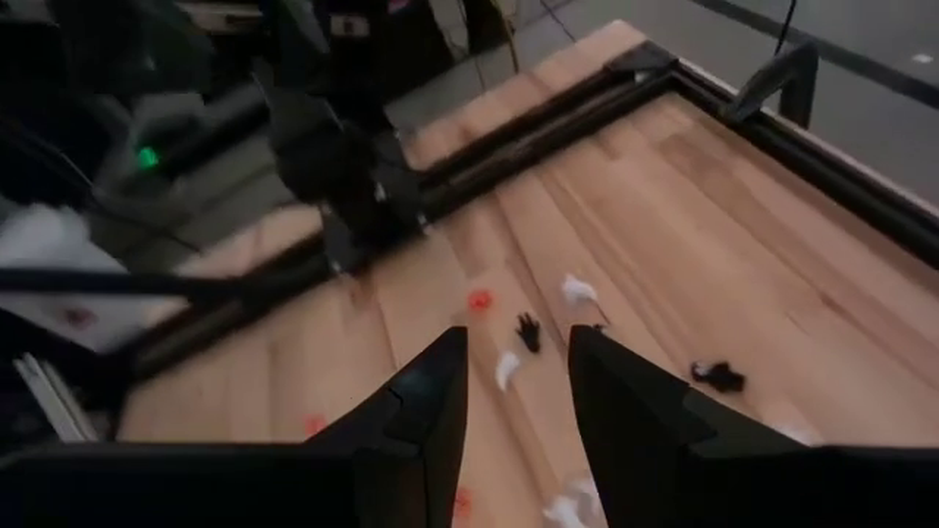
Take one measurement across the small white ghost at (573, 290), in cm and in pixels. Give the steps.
Physical span: about 3.2 cm
Edges: (562, 284), (594, 301)
Span in pixels = sqrt((594 - 562)^2 + (301 - 284)^2) = 36 px
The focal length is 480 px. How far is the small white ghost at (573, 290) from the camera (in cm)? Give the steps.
Distance = focal length * physical span / span in pixels = 480 * 3.2 / 36 = 42.7 cm
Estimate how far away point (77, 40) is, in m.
0.189
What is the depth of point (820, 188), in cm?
38.9
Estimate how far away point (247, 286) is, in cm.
52.5
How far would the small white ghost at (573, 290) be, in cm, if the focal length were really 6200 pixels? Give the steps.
Distance = focal length * physical span / span in pixels = 6200 * 3.2 / 36 = 551.1 cm
